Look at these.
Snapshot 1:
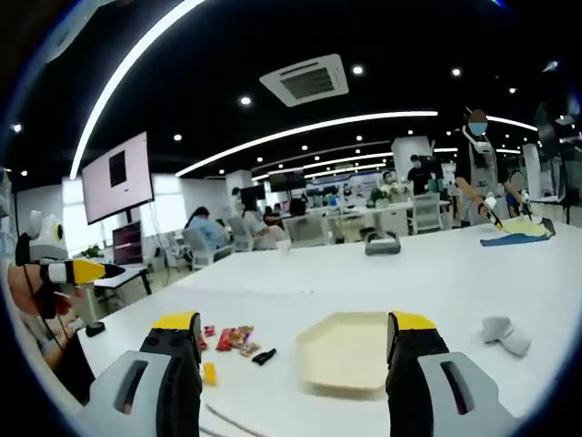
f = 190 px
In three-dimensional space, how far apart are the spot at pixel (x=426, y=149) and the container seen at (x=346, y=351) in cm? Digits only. 612.1
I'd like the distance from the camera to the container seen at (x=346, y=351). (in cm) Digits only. 29.3
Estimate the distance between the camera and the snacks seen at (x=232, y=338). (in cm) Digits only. 35.5
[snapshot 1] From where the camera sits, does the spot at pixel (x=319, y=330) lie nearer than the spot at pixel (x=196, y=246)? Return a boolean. True
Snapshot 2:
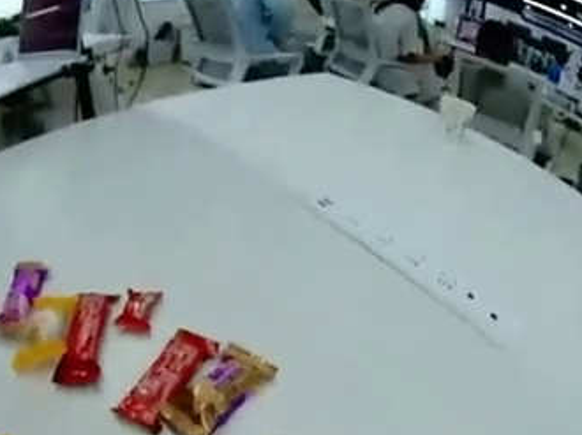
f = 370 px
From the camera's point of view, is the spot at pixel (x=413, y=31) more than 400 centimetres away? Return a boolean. False
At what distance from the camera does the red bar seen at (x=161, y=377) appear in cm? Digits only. 21.8
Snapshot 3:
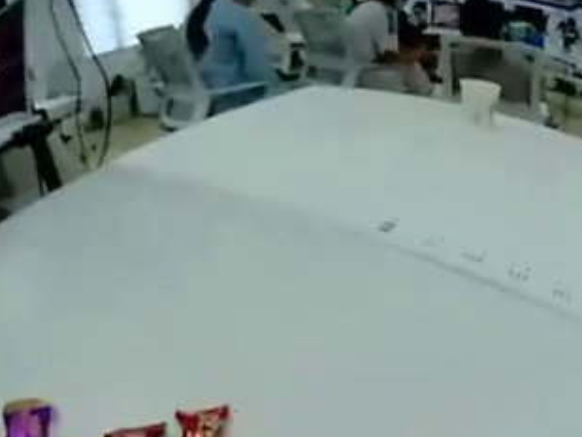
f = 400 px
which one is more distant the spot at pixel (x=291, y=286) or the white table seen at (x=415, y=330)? spot at pixel (x=291, y=286)
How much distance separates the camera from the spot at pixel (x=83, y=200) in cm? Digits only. 50.2
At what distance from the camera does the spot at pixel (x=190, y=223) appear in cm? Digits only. 40.1
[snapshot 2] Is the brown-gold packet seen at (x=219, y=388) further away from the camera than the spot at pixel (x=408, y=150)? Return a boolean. False
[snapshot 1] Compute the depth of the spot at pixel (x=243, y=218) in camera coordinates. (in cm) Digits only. 254.1
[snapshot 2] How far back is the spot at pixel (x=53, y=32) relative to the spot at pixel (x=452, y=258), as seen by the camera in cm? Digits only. 26.9
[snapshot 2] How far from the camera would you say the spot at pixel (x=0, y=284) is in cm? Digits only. 27.6
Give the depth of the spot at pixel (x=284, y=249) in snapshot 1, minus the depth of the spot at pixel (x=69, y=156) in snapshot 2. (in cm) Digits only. 55.3
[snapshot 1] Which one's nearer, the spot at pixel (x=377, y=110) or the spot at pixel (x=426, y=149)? spot at pixel (x=377, y=110)
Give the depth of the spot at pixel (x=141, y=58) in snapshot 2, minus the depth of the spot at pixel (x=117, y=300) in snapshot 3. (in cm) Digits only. 393.0
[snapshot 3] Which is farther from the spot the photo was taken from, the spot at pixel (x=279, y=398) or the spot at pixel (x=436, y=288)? spot at pixel (x=436, y=288)
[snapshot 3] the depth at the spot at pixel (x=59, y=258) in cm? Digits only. 37.2
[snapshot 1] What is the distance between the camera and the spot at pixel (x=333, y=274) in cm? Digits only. 69.0
